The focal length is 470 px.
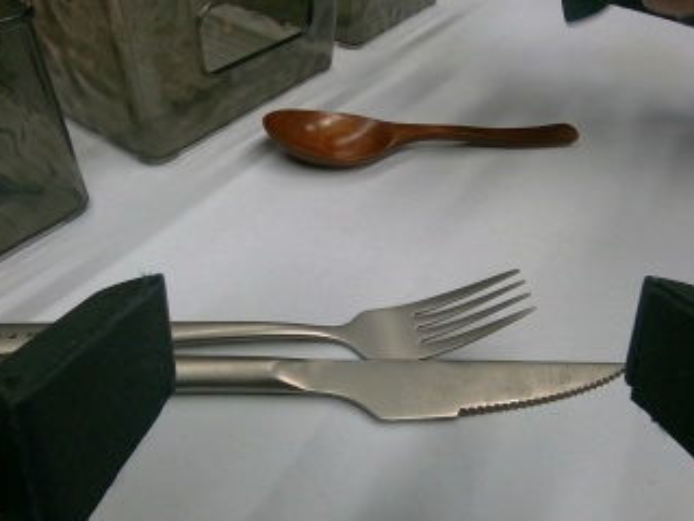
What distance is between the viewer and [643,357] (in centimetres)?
7.5

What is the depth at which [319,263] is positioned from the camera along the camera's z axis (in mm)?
191

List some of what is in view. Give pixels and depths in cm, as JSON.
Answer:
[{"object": "knife", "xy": [387, 385], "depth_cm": 15.5}]

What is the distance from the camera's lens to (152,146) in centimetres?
21.5

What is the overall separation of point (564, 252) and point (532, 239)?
15 millimetres

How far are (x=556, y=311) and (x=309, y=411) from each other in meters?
0.108

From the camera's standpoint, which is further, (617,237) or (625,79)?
(625,79)

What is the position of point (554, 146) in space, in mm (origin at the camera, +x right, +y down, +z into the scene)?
(122, -67, 273)

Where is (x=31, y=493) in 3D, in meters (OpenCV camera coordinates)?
(-0.038, 0.028, 0.057)

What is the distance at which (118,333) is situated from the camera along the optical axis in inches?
2.85

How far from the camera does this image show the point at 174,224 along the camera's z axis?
19.8 centimetres

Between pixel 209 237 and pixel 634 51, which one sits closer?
pixel 209 237

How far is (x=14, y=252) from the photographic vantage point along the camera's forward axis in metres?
0.177

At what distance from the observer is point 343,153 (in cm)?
23.0

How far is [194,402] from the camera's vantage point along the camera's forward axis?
0.146 m

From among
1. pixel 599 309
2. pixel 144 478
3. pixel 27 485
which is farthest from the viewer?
pixel 599 309

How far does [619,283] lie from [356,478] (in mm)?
144

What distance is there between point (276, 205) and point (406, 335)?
85mm
